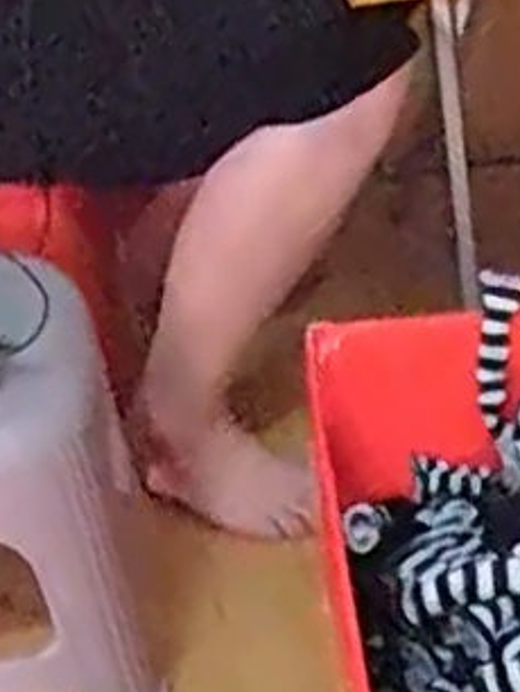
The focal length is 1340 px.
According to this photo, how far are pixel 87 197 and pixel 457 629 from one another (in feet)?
2.123

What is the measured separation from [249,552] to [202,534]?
1.95 inches

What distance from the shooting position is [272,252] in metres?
1.189

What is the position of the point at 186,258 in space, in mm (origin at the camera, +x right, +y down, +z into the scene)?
(-65, -76, 1195)

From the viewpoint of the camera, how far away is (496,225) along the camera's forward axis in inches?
62.73

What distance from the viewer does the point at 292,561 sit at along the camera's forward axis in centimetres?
128.2

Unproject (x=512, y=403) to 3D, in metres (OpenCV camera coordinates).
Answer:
(0.168, 0.039, 0.896)

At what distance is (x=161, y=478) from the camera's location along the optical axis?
126.8 cm

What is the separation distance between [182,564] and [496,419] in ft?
1.390

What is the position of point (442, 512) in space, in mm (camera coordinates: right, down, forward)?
(123, 112, 899)

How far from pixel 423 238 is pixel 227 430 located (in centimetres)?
47.9

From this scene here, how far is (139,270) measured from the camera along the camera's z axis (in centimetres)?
129.6

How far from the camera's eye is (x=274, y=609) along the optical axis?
1.221 meters

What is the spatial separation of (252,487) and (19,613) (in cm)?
26.0

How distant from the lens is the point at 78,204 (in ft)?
4.145

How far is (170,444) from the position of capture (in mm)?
1266

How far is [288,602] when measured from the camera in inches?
48.68

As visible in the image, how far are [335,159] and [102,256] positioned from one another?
0.266m
